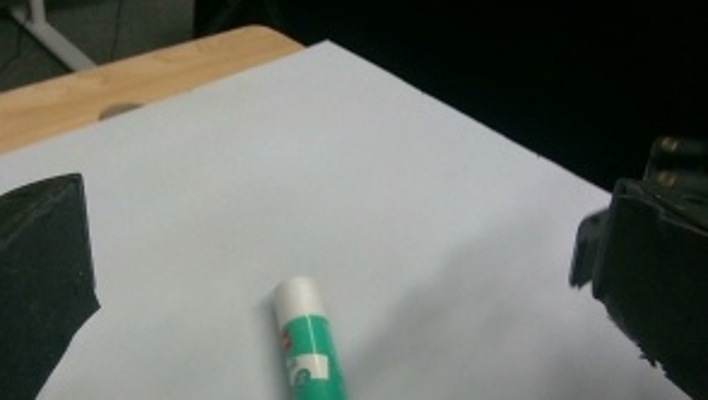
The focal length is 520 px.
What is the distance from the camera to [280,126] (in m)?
0.426

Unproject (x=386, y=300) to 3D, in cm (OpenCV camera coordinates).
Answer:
(1.8, 5.9, 32.0)

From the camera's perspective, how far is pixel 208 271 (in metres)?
0.298

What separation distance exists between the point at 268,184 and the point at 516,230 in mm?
186

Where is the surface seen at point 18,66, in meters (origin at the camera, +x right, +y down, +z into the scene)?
(-0.979, -0.389, 1.402)

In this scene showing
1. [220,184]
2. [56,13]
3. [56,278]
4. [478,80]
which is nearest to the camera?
[56,278]

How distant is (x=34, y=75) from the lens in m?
1.393

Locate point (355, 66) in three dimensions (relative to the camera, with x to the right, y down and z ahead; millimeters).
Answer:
(0, -139, 543)

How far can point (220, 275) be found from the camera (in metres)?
0.297

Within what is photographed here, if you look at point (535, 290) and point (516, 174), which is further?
point (516, 174)

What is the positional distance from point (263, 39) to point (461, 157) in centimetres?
26.9

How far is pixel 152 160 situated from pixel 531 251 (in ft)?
0.903

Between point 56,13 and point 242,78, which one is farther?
point 56,13

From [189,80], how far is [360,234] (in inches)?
9.55

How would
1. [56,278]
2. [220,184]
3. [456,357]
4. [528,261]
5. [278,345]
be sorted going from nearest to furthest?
[56,278] < [278,345] < [456,357] < [220,184] < [528,261]

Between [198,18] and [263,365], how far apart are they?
1.408m

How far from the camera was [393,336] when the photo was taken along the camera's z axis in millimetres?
301

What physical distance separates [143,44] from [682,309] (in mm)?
1845

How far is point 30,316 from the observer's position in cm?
7.1

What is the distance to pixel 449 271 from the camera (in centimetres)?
35.3

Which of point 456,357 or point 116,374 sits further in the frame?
point 456,357

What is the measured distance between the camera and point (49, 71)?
1.423 metres

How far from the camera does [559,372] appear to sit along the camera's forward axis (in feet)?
1.037
